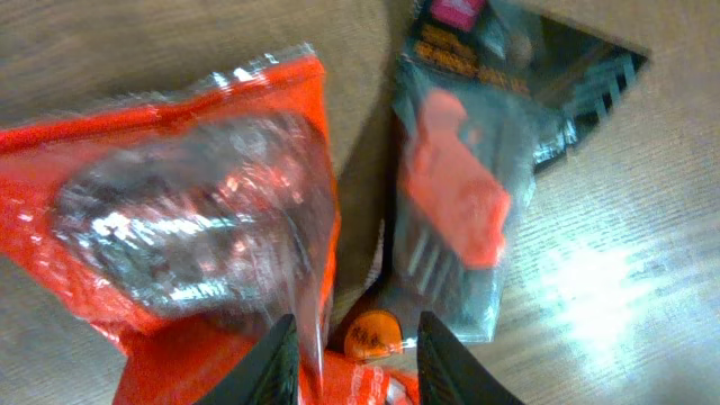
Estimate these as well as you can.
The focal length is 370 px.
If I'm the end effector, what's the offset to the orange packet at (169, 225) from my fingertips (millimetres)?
54 to the left, 21 up and 20 forward
